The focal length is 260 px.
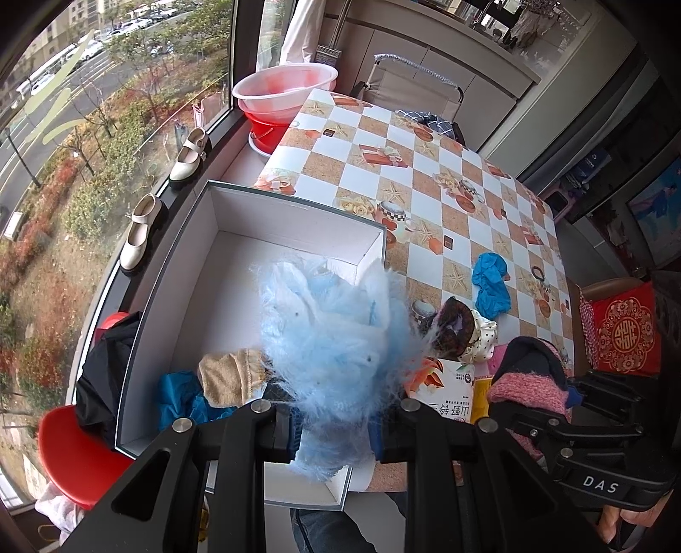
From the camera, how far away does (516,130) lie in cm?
97.3

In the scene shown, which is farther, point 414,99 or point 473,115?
point 473,115

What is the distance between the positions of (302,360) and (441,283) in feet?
1.17

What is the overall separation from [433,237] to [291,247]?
0.24m

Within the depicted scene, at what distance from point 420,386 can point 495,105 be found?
157.8 centimetres

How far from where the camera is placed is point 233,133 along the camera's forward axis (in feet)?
3.03

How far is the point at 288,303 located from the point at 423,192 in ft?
1.48

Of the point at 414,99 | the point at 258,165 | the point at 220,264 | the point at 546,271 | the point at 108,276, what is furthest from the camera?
the point at 258,165

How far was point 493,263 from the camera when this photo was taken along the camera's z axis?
0.39 metres

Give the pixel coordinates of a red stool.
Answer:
[72, 455]

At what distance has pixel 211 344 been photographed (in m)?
0.28

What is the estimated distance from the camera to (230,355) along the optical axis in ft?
0.80

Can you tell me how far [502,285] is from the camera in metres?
0.38

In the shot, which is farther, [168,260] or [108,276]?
[108,276]

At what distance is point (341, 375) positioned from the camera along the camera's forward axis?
7.6 centimetres

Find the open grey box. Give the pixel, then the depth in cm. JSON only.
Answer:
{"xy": [178, 272], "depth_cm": 23.4}

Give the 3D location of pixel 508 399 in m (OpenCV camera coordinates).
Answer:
(0.101, 0.063, 0.117)

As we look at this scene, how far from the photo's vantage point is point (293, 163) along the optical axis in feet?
1.31

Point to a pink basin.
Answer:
(285, 91)

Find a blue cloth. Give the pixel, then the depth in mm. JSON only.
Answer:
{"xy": [178, 395], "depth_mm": 201}

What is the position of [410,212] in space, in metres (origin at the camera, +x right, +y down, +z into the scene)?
(0.133, -0.134, 0.424)
